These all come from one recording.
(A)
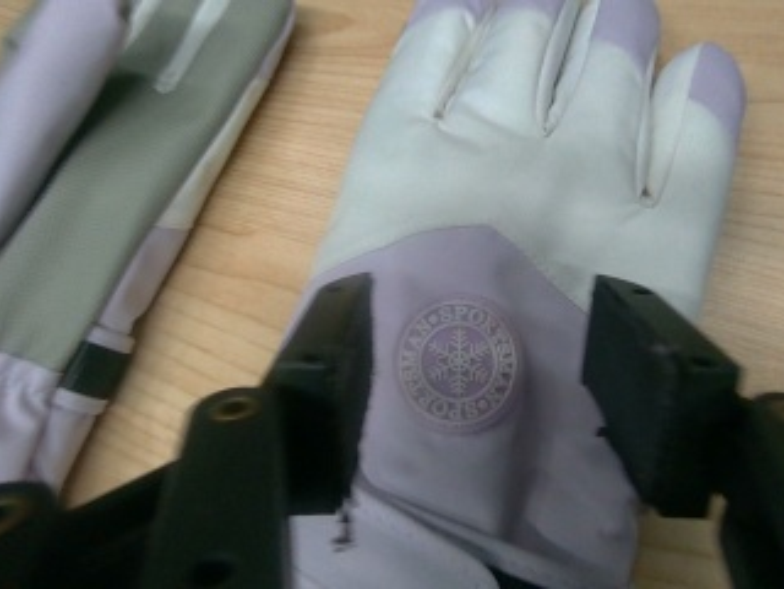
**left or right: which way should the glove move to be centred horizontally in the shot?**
right

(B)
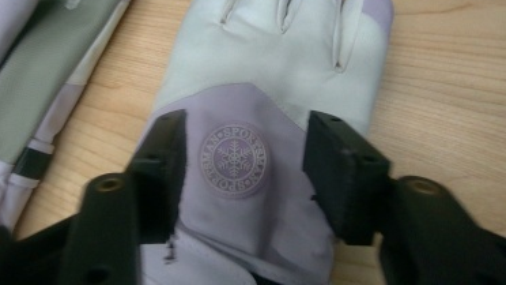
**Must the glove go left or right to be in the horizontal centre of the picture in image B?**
right

